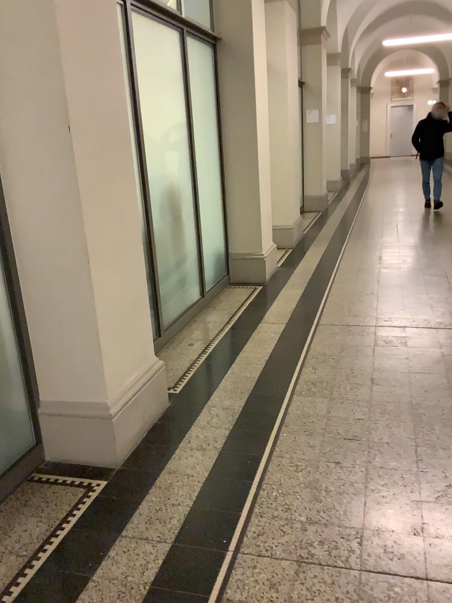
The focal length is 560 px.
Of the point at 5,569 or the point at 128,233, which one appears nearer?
the point at 5,569

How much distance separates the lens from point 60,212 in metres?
2.19

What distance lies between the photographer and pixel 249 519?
2027 millimetres

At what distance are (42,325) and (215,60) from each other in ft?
11.4

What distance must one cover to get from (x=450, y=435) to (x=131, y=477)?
4.64 ft

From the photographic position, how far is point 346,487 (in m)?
2.17

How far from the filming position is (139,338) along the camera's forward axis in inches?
105

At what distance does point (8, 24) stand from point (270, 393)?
2086 mm

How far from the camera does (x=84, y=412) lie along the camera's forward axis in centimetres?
240

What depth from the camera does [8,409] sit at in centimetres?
229

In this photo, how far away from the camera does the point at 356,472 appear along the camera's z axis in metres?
2.27

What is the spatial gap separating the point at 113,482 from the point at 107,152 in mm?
1381

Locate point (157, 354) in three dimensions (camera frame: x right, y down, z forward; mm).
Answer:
(-428, 330, 3483)

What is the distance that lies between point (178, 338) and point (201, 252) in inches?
42.4

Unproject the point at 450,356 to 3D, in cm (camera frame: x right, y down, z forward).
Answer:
(135, 33, 334)

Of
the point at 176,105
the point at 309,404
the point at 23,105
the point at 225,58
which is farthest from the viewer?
the point at 225,58

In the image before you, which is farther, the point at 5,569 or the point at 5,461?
the point at 5,461

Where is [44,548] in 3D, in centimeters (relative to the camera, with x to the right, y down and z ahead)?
(-63, 86, 194)

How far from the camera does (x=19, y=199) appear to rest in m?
2.21

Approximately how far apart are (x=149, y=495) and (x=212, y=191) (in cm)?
322

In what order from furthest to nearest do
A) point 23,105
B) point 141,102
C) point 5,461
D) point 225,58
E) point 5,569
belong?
point 225,58
point 141,102
point 5,461
point 23,105
point 5,569

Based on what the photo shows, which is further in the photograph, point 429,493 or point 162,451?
point 162,451

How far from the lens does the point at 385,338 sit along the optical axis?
3.70 meters
